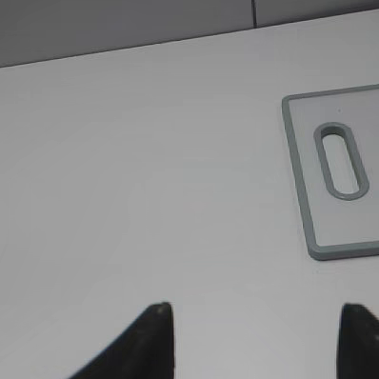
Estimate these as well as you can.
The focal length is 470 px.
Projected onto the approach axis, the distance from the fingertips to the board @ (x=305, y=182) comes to 33.2 cm.
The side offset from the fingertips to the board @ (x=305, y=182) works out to 5.4 cm right.
